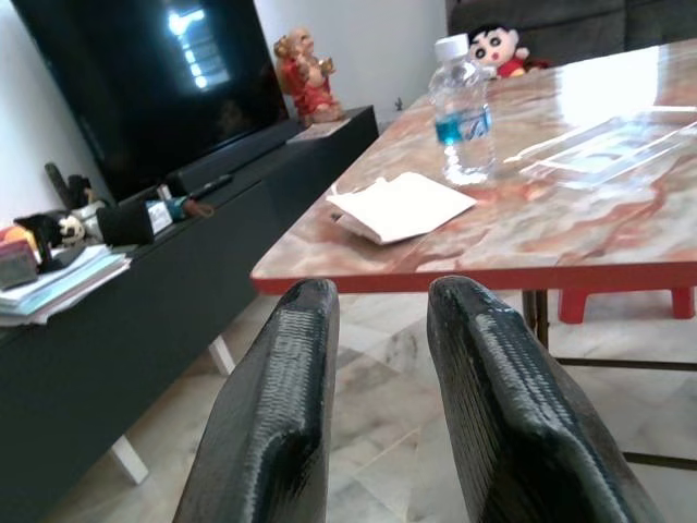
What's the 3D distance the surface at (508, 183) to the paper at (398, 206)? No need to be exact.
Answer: ~12 centimeters
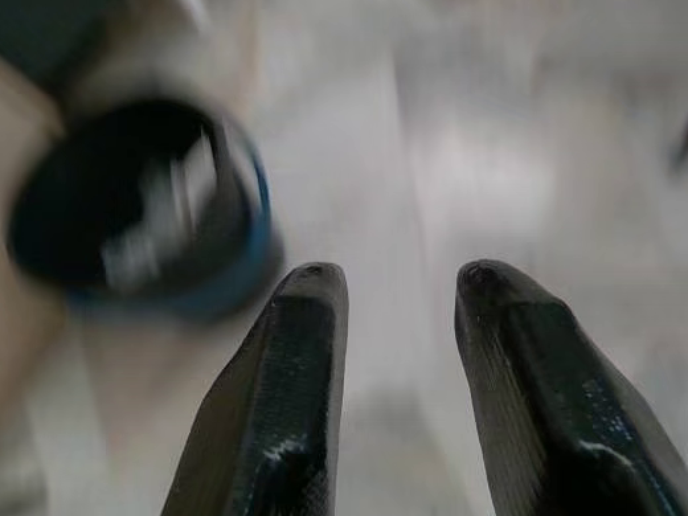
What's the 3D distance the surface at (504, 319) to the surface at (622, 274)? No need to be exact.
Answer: ~78 centimeters
